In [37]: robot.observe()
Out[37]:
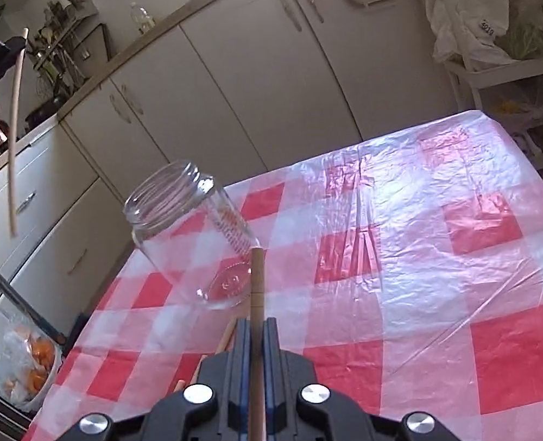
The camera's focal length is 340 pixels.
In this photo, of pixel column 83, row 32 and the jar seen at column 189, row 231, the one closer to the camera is the jar seen at column 189, row 231.
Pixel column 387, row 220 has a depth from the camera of 27 centimeters.
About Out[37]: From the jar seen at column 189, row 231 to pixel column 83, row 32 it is 186 centimeters.
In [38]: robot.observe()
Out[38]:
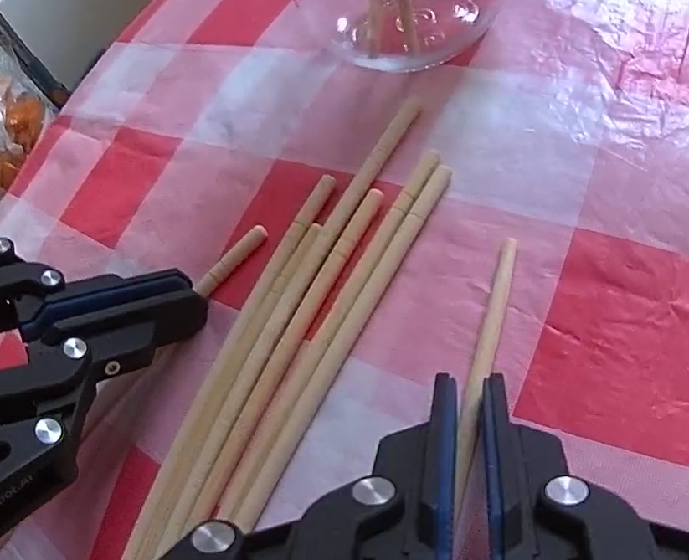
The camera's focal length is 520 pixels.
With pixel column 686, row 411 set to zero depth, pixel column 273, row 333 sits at 5 centimeters.
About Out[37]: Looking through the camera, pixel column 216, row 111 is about 112 centimeters away.
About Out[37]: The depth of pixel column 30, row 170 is 108 centimeters.
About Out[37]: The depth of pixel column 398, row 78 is 89 centimeters.
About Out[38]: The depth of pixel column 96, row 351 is 13 centimeters.
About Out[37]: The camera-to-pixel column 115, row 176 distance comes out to 141 centimeters.
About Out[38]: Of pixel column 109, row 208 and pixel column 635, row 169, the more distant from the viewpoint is pixel column 109, row 208.
